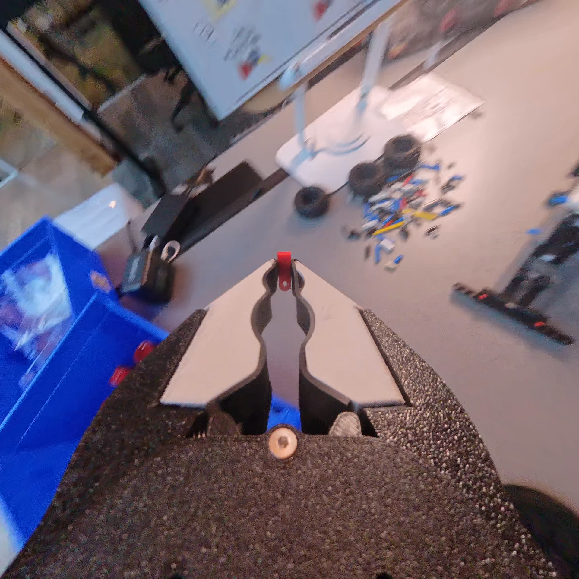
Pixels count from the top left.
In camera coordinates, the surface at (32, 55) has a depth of 119 cm.
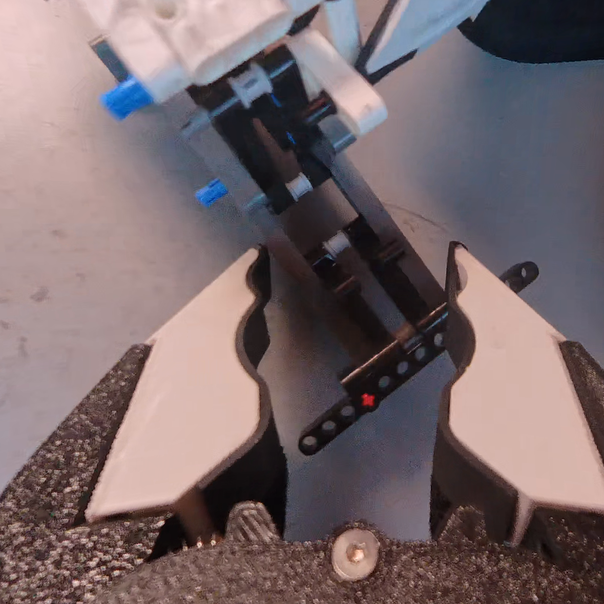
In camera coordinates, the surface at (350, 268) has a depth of 14 cm.
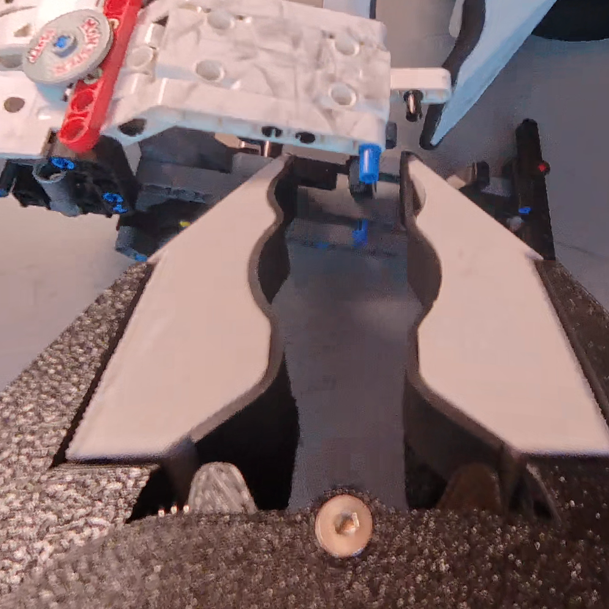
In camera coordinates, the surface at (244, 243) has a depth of 10 cm.
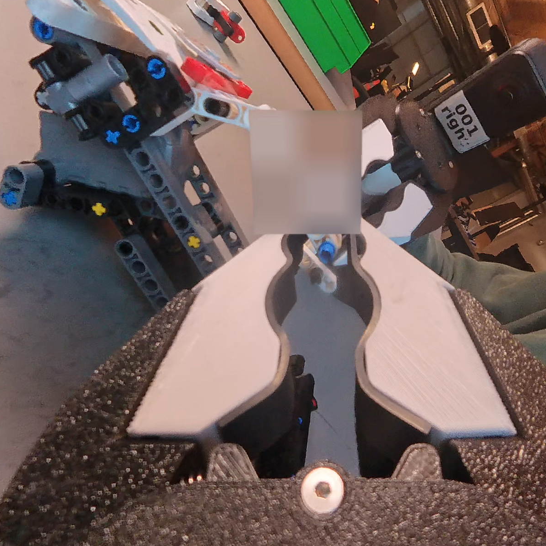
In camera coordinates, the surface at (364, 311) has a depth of 11 cm.
